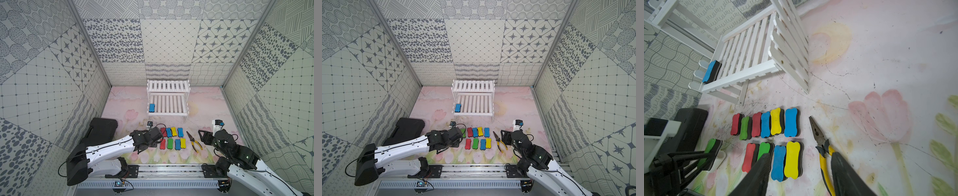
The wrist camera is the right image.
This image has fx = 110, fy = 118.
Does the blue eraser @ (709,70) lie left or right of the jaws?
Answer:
Left
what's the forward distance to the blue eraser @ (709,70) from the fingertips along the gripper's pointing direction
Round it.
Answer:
10 in
